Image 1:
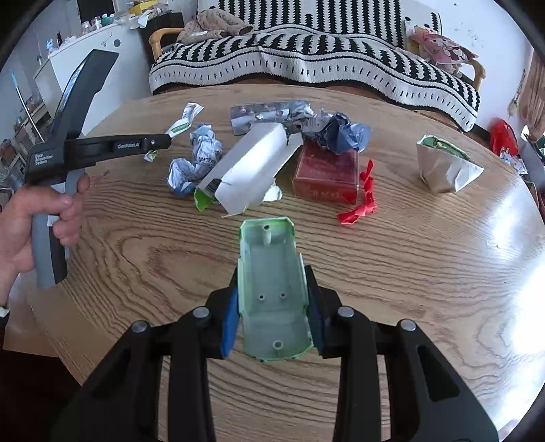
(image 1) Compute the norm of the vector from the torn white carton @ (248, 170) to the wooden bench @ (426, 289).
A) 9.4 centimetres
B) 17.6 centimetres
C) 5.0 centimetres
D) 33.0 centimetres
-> B)
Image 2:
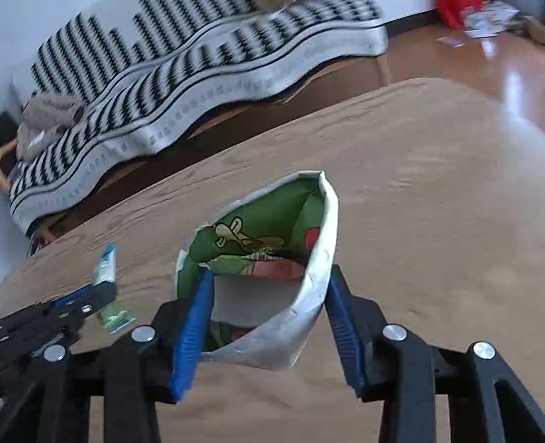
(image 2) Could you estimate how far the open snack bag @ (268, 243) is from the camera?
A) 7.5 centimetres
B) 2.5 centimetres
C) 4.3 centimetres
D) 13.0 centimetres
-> D)
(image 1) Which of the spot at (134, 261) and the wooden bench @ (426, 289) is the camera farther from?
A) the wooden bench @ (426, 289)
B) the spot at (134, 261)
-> B)
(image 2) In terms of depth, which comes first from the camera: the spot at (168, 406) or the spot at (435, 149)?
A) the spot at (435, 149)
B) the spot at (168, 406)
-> B)
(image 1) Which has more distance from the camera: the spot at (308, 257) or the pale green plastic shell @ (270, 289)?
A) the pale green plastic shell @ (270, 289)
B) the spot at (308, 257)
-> B)
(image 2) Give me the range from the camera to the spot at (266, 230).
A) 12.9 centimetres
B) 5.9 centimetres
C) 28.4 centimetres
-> A)
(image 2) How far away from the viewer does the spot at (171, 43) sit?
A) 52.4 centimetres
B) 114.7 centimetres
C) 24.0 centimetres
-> B)
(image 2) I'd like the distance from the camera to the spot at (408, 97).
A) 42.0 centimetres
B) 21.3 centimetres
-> A)
